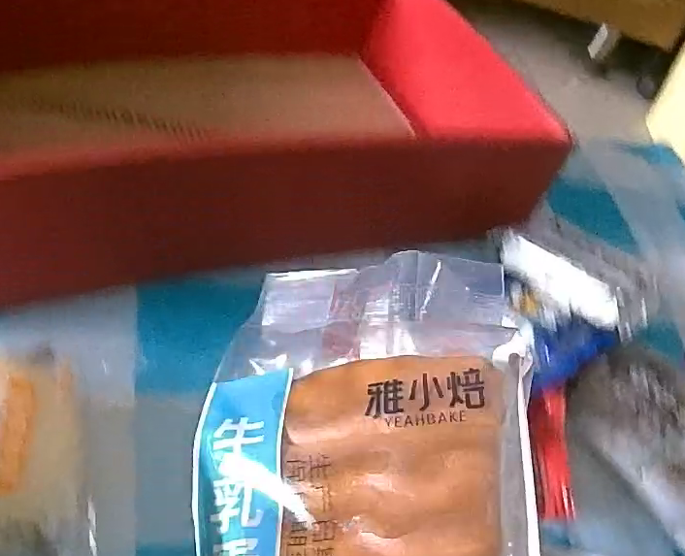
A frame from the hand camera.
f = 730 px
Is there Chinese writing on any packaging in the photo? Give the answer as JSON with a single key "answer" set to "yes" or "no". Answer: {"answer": "yes"}
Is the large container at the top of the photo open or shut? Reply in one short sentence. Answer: It is open at the top.
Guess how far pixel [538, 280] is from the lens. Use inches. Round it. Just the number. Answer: 13
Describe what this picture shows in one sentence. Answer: A clear packet of brown bread labelled YEAHBAKE lies on a teal and grey patterned surface in front of an open red box, with other blurry packaged items on either side.
